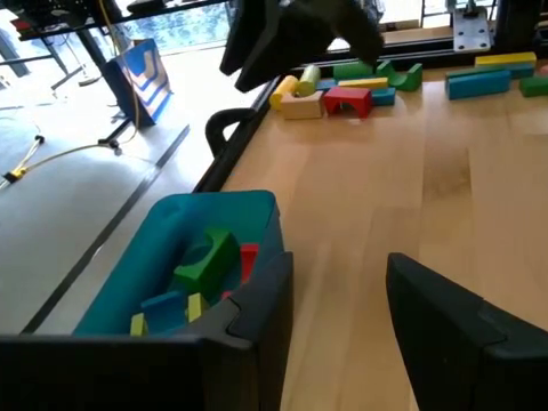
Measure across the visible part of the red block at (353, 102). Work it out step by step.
Actual size ≈ 6.7 cm
Endpoints: (324, 101), (371, 103)
Size in the image = √((371 − 324)² + (103 − 101)²) = 47 px
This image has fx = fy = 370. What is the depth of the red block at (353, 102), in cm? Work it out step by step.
Depth = focal length × actual size ÷ size in the image = 370 × 6.7 ÷ 47 = 52.7 cm
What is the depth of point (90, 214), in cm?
209.0
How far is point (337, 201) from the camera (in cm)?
40.1
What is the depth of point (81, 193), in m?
2.282
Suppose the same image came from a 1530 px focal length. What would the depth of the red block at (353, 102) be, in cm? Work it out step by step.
Depth = focal length × actual size ÷ size in the image = 1530 × 6.7 ÷ 47 = 218.1 cm
